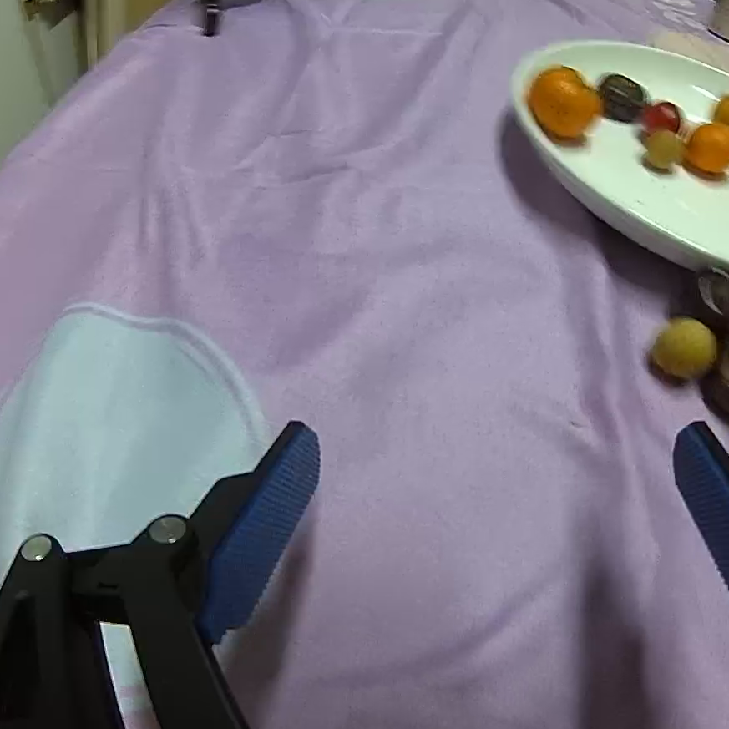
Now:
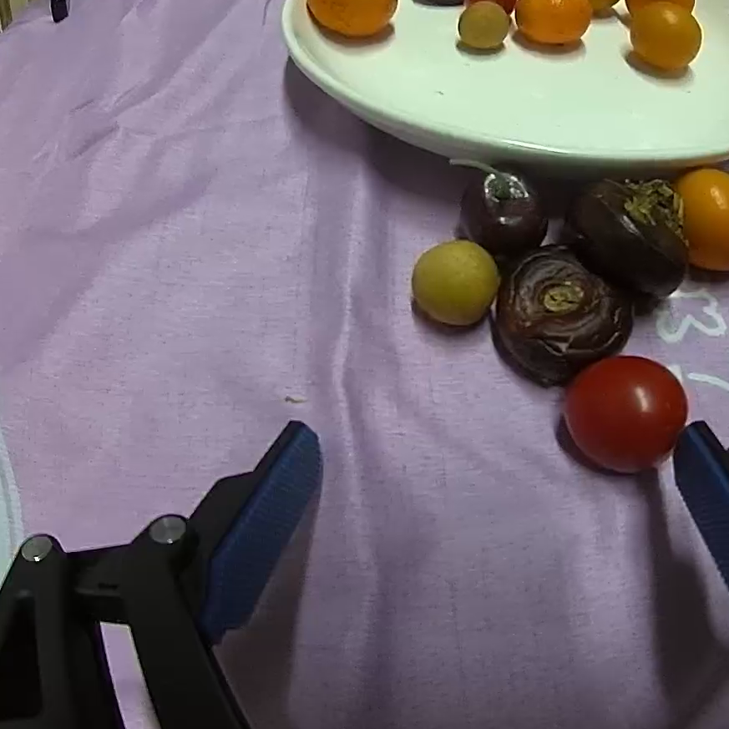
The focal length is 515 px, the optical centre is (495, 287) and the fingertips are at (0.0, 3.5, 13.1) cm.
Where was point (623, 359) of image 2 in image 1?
out of view
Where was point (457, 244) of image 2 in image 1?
[689, 321]
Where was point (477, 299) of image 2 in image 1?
[707, 362]
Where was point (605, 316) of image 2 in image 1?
out of view
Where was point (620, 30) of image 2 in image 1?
out of view
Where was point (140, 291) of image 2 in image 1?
[421, 321]
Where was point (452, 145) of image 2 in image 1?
[667, 247]
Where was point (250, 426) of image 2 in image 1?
[541, 442]
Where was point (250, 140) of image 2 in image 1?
[487, 210]
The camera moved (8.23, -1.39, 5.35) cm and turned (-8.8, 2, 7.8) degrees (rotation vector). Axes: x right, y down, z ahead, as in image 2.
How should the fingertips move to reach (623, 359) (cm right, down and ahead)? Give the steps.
In image 1: out of view, so can't triangulate
Estimated depth ≈ 12.6 cm
Right of the camera = (x - centre x) × depth / focal length = (623 - 495) × 12.6 / 515 = 3.1 cm
Down from the camera = (y - centre y) × depth / focal length = (359 - 287) × 12.6 / 515 = 1.8 cm
Offset = (right, down, depth) - fingertips = (3.1, 1.8, 12.6) - (0.0, 3.5, 13.1) = (3.1, -1.7, -0.5) cm
Between the fingers? maybe
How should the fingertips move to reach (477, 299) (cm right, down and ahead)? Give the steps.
In image 1: (707, 362)
Lens distortion: too large to triangulate
Estimated depth ≈ 14.2 cm
Right of the camera = (x - centre x) × depth / focal length = (477 - 495) × 14.2 / 515 = -0.5 cm
Down from the camera = (y - centre y) × depth / focal length = (299 - 287) × 14.2 / 515 = 0.3 cm
Offset = (right, down, depth) - fingertips = (-0.5, 0.3, 14.2) - (0.0, 3.5, 13.1) = (-0.5, -3.2, 1.1) cm
Between the fingers? no
